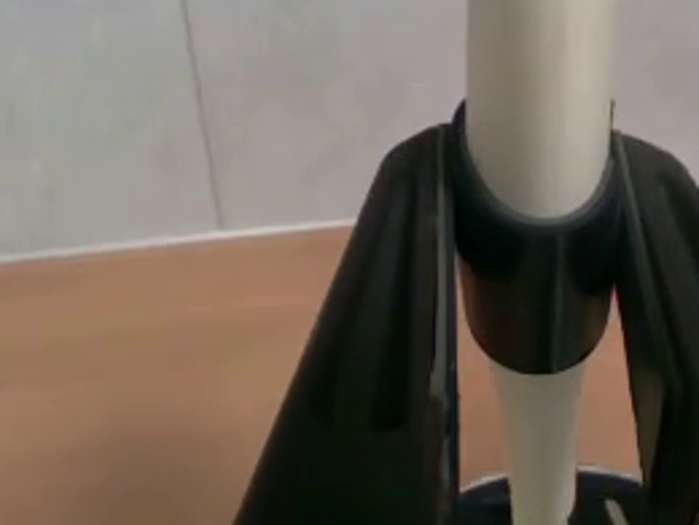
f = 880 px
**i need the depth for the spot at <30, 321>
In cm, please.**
approximately 65.2cm

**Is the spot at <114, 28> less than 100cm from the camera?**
yes

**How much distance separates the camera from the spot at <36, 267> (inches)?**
approximately 27.5in

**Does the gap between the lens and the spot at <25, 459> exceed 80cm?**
no

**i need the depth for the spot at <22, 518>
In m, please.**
approximately 0.523m

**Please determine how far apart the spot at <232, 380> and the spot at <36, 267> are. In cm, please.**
approximately 20.0cm

